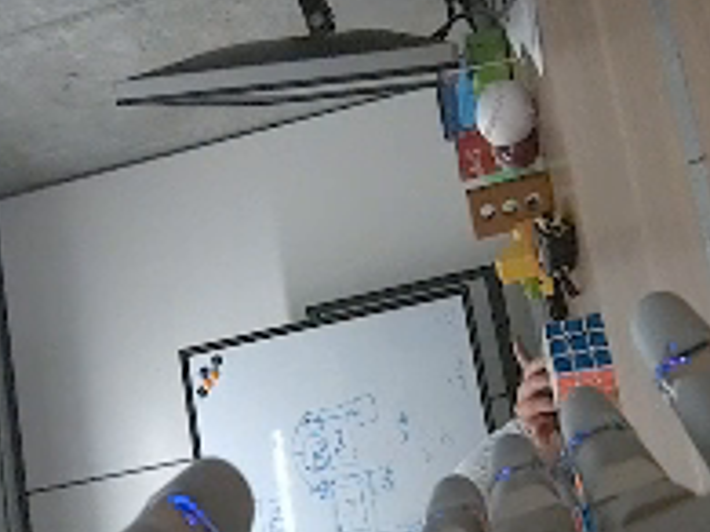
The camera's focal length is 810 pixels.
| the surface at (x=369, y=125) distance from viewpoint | 248.4 cm |
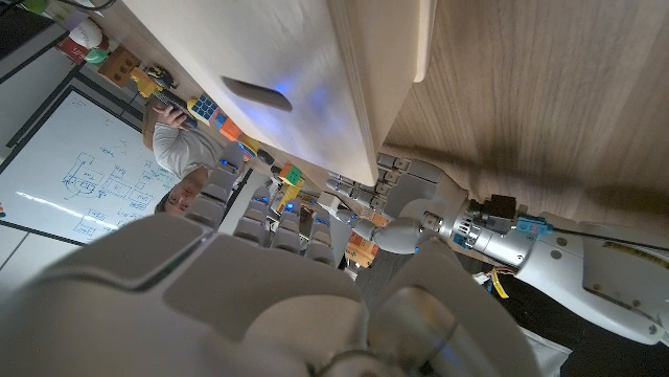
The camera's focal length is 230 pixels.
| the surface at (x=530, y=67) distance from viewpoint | 17.6 cm |
